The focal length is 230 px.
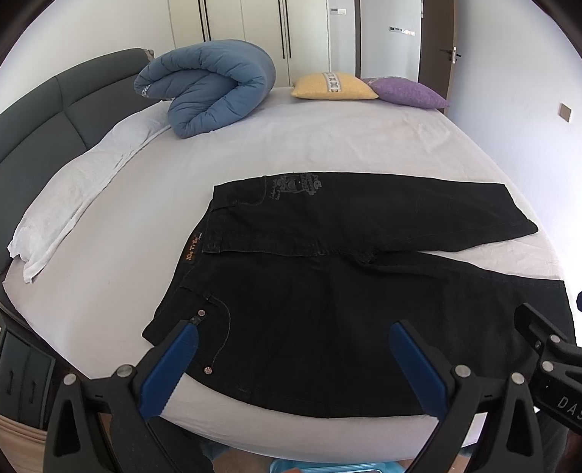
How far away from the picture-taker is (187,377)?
0.246 meters

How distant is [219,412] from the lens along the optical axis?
216 mm

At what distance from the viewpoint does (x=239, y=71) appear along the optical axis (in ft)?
2.538

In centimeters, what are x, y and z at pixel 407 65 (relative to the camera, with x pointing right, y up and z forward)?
(155.3, 234.2, 222.5)

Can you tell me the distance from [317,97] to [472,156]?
77.8cm

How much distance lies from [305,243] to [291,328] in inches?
5.70

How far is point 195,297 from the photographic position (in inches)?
12.65

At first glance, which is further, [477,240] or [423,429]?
[477,240]

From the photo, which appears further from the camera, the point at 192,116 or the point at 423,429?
the point at 192,116

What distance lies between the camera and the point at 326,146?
2.178ft

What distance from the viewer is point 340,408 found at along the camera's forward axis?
0.686 feet

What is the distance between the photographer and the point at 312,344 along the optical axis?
0.266 meters

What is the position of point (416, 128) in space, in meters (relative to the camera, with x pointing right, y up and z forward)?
(0.509, 0.449, 0.779)

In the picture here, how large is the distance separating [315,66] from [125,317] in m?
2.980

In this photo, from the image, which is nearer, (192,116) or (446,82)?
(192,116)

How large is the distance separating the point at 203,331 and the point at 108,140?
1139mm

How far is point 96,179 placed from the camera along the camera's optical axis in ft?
2.310

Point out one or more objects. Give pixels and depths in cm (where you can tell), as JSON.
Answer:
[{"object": "yellow pillow", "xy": [334, 86], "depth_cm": 100.9}, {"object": "bed", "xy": [293, 151], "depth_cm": 65.6}, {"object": "dark headboard", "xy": [46, 124]}, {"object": "purple pillow", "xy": [410, 94], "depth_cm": 95.6}, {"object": "rolled blue duvet", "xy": [209, 86], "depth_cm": 81.7}]
